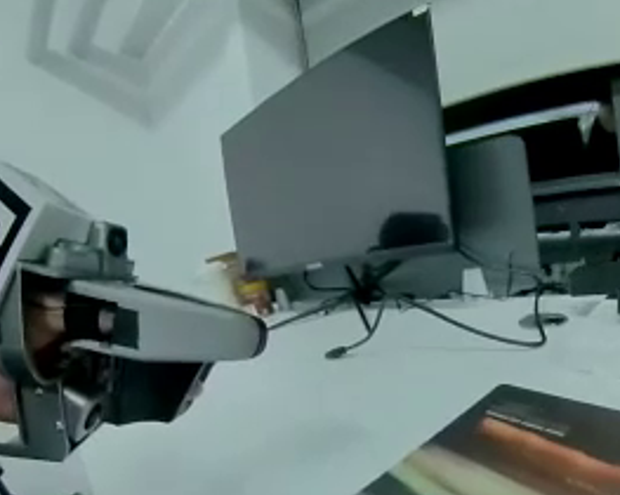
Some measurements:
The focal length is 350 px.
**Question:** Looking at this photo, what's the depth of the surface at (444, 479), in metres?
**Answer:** 0.182 metres

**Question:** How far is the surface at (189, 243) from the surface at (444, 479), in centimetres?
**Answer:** 156.7 centimetres

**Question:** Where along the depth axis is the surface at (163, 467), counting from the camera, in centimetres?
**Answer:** 32.9 centimetres

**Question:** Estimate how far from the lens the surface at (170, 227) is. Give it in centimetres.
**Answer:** 175.1 centimetres

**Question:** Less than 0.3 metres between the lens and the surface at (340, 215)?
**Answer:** nope

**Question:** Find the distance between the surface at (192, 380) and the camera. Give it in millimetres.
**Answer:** 224 millimetres

